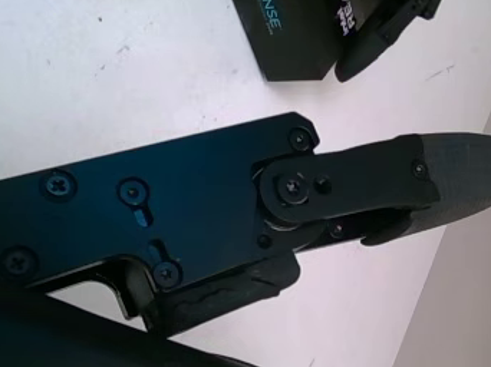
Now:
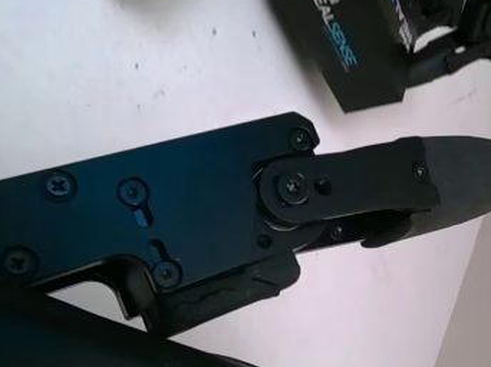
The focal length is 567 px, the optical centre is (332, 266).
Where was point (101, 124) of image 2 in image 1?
[62, 75]
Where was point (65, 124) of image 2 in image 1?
[24, 72]
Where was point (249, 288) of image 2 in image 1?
on the gripper
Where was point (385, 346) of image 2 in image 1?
[354, 318]
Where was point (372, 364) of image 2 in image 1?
[341, 335]
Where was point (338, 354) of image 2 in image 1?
[305, 323]
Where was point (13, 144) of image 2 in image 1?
out of view
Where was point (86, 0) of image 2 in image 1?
out of view
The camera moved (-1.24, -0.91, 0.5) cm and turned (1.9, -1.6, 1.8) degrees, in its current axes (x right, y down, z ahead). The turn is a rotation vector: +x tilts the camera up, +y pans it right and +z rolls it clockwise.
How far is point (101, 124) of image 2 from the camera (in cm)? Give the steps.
Match in image 1: (62, 75)
Lens distortion: small
Corrected for the turn = (62, 75) rotated by (-1.9, 1.6, -1.8) degrees = (78, 106)
Parallax in x = 78 - 101 = -23 px
Pixels from centre = 78 - 332 = -254 px
Depth = (focal length * move right - pixels from centre * move ahead) / parallax = (567 * (-1.24) - (-254) * 0.5) / (-23) = (-703.08 - (-127)) / (-23) = -576.08 / (-23) = 25.0 cm
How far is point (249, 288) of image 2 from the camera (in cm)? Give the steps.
Match in image 1: it moves with the camera, so can't triangulate
Estimated depth: about 8.8 cm
